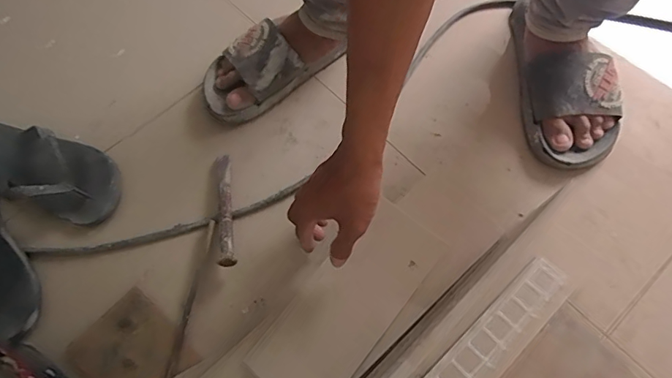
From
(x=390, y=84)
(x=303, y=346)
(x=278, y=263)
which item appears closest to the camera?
(x=390, y=84)

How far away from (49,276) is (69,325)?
0.231ft

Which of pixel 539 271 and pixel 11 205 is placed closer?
pixel 539 271

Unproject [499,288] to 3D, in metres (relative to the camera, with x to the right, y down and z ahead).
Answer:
(0.181, 0.111, 0.512)

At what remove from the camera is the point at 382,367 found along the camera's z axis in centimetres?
48.4

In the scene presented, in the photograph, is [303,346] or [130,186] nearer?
[303,346]

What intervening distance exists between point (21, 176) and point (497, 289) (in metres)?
0.612

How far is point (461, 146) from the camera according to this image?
0.616 m

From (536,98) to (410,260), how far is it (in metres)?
0.290

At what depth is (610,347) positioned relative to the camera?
0.494 m

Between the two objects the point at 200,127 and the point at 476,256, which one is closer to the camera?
the point at 476,256

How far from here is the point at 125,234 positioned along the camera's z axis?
560mm

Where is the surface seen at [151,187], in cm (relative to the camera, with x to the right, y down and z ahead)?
(-24.7, -0.2, 58.3)

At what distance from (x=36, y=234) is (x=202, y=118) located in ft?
0.872

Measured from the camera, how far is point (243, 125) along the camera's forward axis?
62.6 cm

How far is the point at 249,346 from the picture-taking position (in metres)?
0.486

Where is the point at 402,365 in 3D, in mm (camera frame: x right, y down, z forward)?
(70, 187, 483)

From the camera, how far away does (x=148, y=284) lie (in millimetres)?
540

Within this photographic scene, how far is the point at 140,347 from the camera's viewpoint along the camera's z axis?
507mm

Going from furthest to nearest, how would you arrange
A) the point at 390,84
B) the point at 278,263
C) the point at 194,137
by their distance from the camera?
the point at 194,137 > the point at 278,263 > the point at 390,84

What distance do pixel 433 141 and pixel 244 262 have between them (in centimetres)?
30.0

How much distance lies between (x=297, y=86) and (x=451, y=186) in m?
0.262

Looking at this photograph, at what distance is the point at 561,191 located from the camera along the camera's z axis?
1.863 feet
